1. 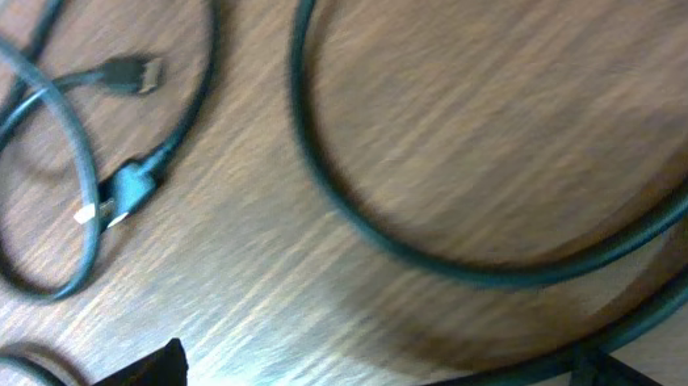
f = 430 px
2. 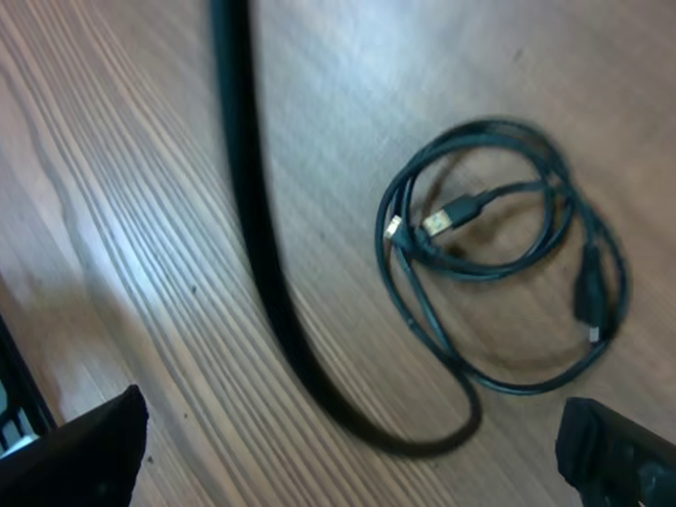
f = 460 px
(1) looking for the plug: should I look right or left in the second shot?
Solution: Right
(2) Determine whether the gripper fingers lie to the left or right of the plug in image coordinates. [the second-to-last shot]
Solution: Right
